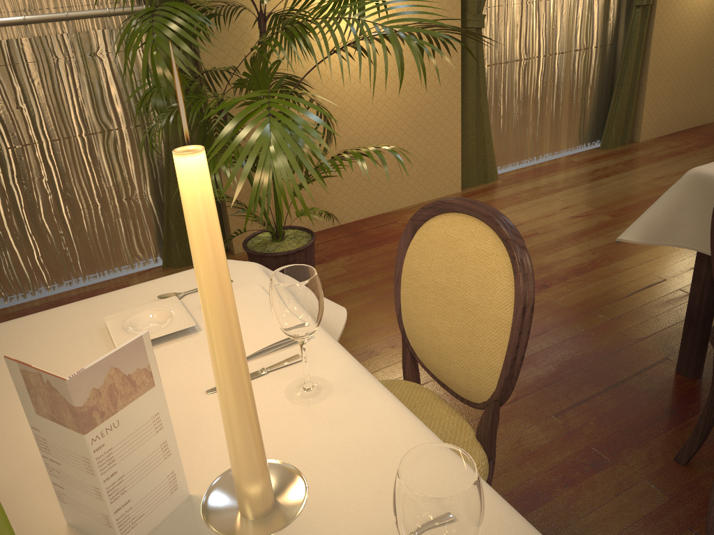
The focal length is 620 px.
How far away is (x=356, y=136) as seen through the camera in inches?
146

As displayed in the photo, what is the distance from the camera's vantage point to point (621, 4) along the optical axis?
4.68 meters

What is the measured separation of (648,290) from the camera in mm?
2838

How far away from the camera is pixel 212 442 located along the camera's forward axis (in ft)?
3.20

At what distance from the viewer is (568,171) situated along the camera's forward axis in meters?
4.50

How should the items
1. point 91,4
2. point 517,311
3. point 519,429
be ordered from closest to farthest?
1. point 517,311
2. point 519,429
3. point 91,4

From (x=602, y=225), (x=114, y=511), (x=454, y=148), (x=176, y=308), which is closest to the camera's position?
(x=114, y=511)

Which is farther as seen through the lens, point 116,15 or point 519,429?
point 116,15

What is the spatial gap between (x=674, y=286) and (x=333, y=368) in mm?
2281

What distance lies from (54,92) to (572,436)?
2761mm

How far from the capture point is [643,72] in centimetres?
485

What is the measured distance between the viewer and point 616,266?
3077 mm

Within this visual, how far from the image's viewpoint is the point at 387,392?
1072 millimetres

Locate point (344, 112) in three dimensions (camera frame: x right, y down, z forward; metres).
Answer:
(-0.08, -0.91, 3.61)

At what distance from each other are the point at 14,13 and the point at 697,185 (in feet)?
9.69

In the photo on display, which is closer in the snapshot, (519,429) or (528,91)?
(519,429)

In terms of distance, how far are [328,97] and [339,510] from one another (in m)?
2.99

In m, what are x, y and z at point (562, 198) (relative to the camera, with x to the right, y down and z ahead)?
(1.33, -0.44, 3.99)

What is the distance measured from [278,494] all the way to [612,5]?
5.13m

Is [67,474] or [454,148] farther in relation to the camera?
[454,148]

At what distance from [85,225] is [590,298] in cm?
257

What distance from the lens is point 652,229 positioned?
208 centimetres

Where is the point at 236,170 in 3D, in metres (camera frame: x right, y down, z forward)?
(-0.39, -0.32, 2.01)
